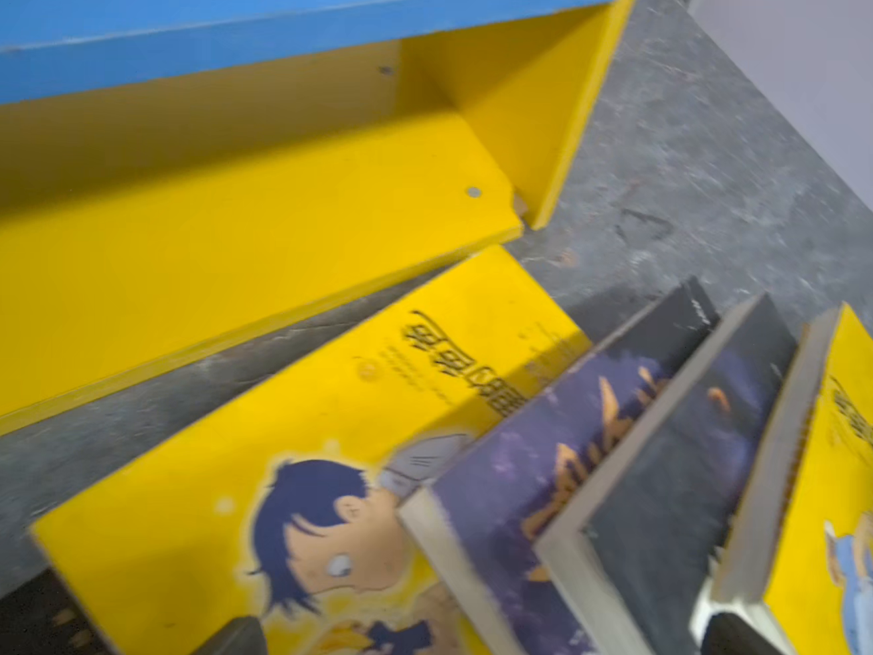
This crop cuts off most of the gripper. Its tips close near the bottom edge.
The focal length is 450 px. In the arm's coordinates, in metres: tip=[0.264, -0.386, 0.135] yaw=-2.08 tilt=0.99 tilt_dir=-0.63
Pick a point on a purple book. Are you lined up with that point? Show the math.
Purple book: pixel (476, 518)
Where the gripper would land if it went straight down: (434, 652)
Offset right in the image ≈ 0.011 m
Offset up in the image ≈ 0.035 m
Image right, in the arm's axes = (cos(yaw), sin(yaw)) = (cos(-2.08), sin(-2.08)) = (-0.487, -0.873)
Image up, in the arm's axes = (-sin(yaw), cos(yaw)) = (0.873, -0.487)
Move = offset right * image right + offset up * image up = 0.011 * (-0.487, -0.873) + 0.035 * (0.873, -0.487) = (0.025, -0.027) m
Goal = tip + move = (0.264, -0.386) + (0.025, -0.027) = (0.289, -0.413) m
Length of the move = sqrt(0.025^2 + (-0.027)^2) = 0.037 m
Lined up (within 0.02 m)? 0.037 >= 0.02, so no
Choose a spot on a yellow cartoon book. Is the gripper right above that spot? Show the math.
Yellow cartoon book: pixel (247, 521)
Where the gripper would land if it went straight down: (434, 652)
Offset right in the image ≈ -0.063 m
Offset up in the image ≈ 0.035 m
Image right, in the arm's axes = (cos(yaw), sin(yaw)) = (cos(-2.08), sin(-2.08)) = (-0.487, -0.873)
Image up, in the arm's axes = (-sin(yaw), cos(yaw)) = (0.873, -0.487)
Move = offset right * image right + offset up * image up = -0.063 * (-0.487, -0.873) + 0.035 * (0.873, -0.487) = (0.061, 0.038) m
Goal = tip + move = (0.264, -0.386) + (0.061, 0.038) = (0.325, -0.348) m
Length of the move = sqrt(0.061^2 + 0.038^2) = 0.072 m
Lined up (within 0.02 m)? 0.072 >= 0.02, so no
